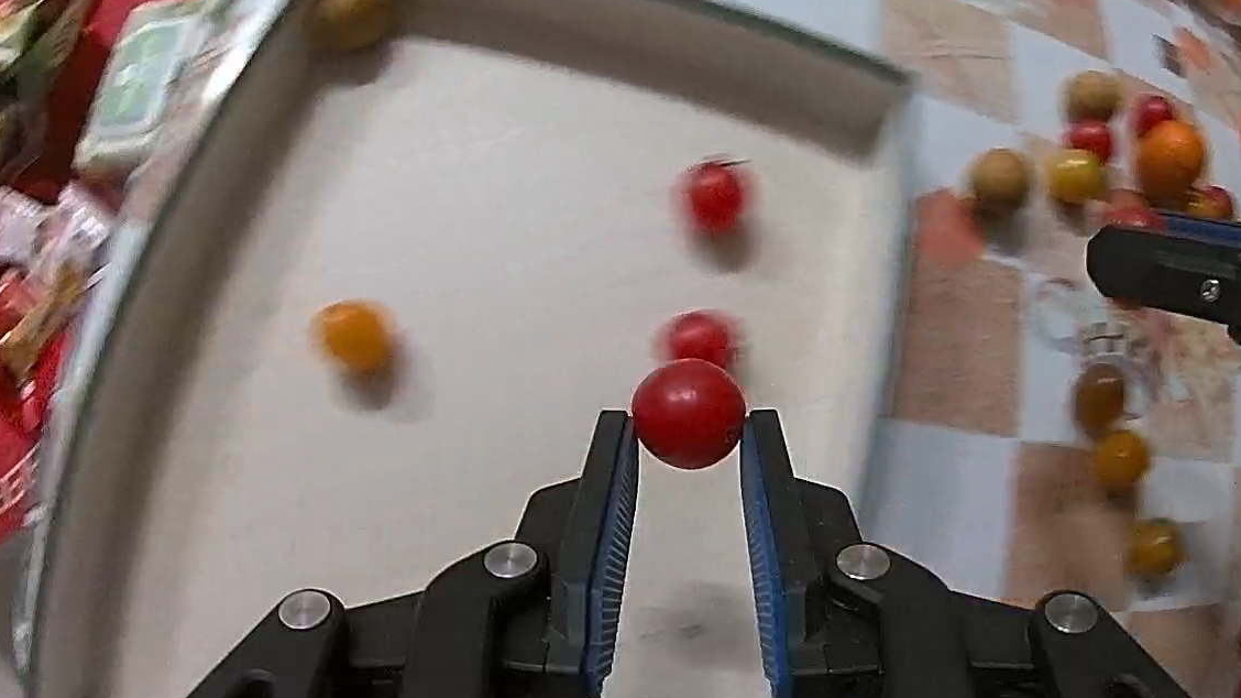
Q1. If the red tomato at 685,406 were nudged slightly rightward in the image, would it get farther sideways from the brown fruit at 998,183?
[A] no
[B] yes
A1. A

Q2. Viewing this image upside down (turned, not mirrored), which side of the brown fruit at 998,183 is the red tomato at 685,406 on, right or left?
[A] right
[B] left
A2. A

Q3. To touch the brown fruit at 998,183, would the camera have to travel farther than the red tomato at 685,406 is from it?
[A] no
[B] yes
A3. B

